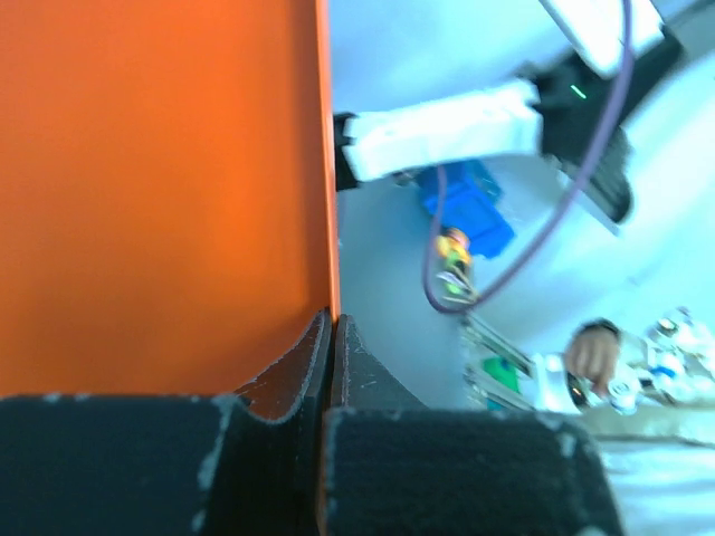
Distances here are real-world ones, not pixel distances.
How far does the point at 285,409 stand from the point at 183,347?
4.19 inches

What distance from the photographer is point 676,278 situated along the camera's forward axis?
128.2 centimetres

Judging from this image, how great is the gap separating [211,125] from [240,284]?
5.9 centimetres

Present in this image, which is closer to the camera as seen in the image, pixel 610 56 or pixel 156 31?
pixel 156 31

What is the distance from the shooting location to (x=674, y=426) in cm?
82.9

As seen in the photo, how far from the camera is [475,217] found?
0.89 metres

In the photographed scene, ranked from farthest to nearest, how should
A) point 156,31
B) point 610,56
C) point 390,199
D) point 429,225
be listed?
point 429,225 → point 390,199 → point 610,56 → point 156,31

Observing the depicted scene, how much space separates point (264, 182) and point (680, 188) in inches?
47.80

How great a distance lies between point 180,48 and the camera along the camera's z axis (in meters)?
0.16

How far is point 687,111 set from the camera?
895mm

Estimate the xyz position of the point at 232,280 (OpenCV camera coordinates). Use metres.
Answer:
(-0.045, 0.004, 0.160)

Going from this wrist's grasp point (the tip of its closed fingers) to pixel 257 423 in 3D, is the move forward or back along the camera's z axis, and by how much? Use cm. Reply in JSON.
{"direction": "back", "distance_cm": 10.7}

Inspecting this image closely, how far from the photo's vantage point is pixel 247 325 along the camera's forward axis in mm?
160

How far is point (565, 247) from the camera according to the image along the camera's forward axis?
124.3cm

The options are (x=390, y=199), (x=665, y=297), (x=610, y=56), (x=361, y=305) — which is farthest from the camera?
(x=665, y=297)

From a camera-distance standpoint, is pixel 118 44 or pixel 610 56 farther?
pixel 610 56

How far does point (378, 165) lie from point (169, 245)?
345 millimetres

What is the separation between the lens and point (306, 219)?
6.23 inches

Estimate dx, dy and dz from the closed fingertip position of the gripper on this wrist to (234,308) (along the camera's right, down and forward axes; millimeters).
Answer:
(-39, -4, 11)

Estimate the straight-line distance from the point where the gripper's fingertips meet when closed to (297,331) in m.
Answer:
0.02

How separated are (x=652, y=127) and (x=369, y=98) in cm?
63.8

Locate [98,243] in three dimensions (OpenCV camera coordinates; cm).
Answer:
(-9.8, -1.0, 16.6)

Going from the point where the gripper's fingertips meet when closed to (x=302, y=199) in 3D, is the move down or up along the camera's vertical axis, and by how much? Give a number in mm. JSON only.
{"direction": "up", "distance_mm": 44}

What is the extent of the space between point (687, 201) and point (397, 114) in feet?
3.23

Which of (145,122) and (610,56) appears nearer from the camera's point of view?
(145,122)

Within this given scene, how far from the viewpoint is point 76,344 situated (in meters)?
0.17

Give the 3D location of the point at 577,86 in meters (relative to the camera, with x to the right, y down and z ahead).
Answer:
(0.200, -0.166, 0.391)
